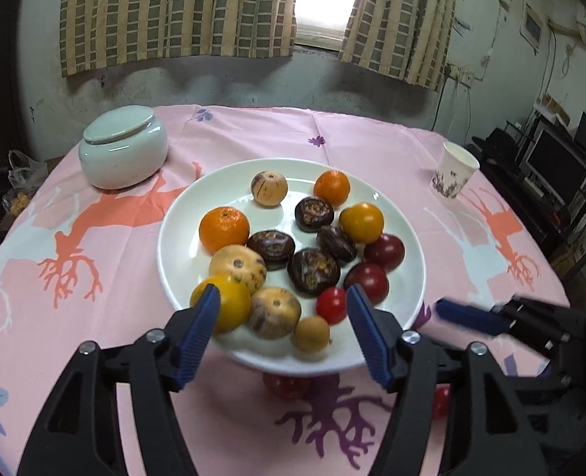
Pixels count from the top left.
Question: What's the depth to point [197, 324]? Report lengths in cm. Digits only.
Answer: 8.9

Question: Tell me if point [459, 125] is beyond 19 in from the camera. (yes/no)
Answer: Yes

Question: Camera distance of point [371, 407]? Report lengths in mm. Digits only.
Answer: 156

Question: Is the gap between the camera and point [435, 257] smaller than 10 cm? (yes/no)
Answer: No

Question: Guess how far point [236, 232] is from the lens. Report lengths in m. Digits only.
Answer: 0.208

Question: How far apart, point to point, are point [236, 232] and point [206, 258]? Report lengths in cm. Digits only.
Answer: 4.1

